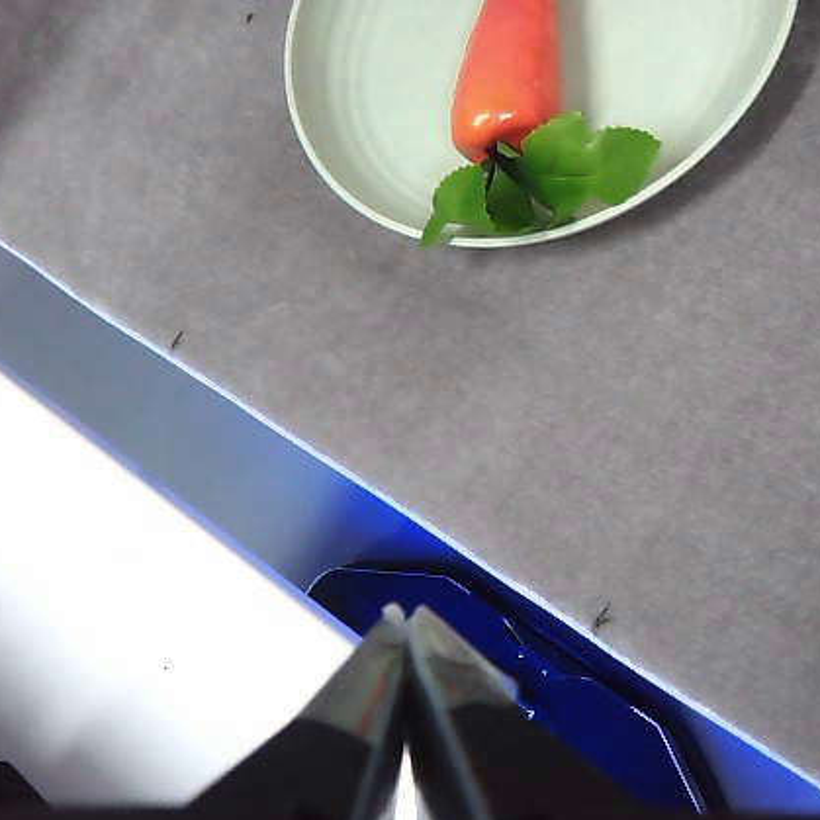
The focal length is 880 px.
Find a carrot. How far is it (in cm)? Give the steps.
Location: (507, 96)
Edges: (458, 81), (560, 81)
Size in pixels = 560 - 458 = 102 px
Real size ~ 3.8 cm
Depth = focal length * real size / size in pixels = 880 * 3.8 / 102 = 32.8 cm
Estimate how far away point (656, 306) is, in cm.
32.9
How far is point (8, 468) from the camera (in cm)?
41.5
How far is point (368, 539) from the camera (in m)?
1.177
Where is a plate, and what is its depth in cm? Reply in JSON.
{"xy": [678, 69], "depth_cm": 34.1}
